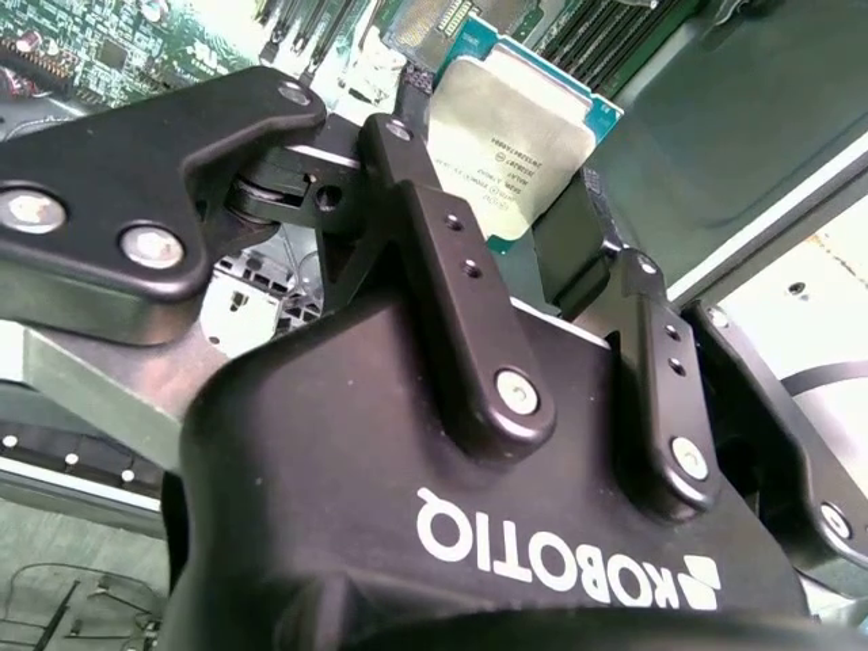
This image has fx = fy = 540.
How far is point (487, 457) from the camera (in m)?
0.061
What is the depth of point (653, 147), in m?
0.248
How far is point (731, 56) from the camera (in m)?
0.232
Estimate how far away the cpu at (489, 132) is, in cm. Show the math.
Real span ≈ 4.0 cm
Edge pixels: (432, 94), (567, 184)
Apparent span = √((567 − 432)² + (184 − 94)²) = 162 px
Depth = focal length × real span ÷ apparent span = 540 × 4.0 ÷ 162 = 13.3 cm
